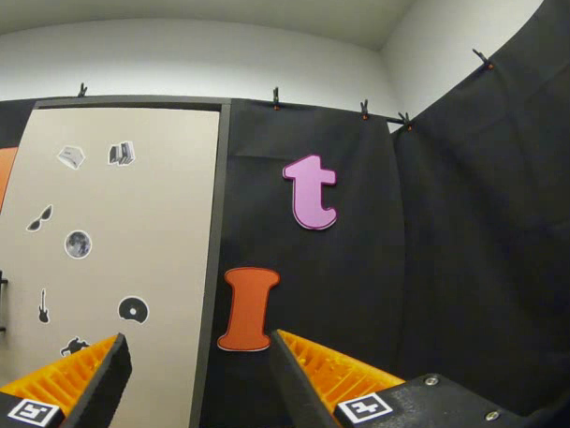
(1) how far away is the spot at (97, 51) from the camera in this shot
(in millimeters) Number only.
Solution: 1341
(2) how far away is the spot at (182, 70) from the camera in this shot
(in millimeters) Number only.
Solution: 1488
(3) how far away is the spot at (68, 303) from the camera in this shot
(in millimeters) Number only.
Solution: 362
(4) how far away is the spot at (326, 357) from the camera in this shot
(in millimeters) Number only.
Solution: 119
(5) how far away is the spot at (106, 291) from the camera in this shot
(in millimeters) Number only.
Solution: 389
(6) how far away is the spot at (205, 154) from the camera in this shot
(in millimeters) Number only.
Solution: 493
